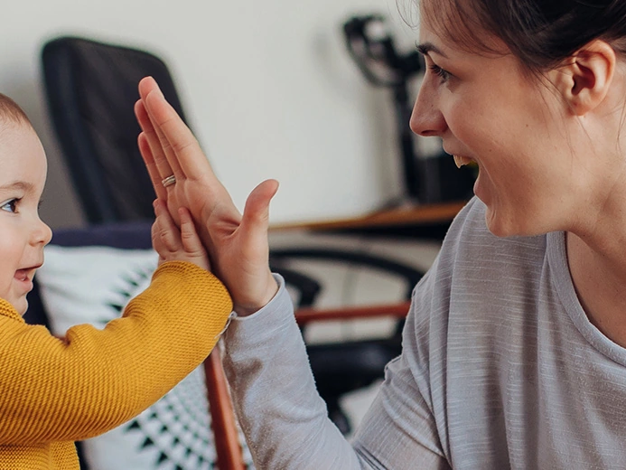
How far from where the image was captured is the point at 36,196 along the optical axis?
0.99m

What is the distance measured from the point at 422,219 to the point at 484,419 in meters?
1.62

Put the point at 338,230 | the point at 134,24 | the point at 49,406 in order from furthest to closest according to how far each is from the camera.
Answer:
the point at 338,230, the point at 134,24, the point at 49,406

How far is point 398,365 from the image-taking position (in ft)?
3.73

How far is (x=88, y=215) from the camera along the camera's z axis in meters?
2.03

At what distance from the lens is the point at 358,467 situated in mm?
1042

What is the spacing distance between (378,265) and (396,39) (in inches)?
27.3

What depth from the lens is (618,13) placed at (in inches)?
33.0

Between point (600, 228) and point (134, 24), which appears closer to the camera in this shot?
point (600, 228)

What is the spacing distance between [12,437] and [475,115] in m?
0.39

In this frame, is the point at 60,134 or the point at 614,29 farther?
the point at 60,134

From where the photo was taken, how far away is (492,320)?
1.09 m

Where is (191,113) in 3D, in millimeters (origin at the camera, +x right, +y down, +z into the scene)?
(-244, -249, 2572)

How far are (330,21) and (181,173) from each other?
217 cm

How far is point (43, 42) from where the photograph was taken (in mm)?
2133

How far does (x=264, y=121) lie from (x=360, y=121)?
44 cm

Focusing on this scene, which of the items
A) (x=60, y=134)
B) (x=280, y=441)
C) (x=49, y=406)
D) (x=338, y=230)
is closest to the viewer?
(x=49, y=406)

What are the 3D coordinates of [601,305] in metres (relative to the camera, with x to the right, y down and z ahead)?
(0.24, 0.06, 1.02)

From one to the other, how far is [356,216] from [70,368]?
2177mm

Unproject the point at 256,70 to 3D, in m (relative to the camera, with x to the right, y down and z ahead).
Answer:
(-0.12, -0.37, 2.82)

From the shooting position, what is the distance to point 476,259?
3.64ft

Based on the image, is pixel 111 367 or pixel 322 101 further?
pixel 322 101

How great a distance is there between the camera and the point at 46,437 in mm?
876
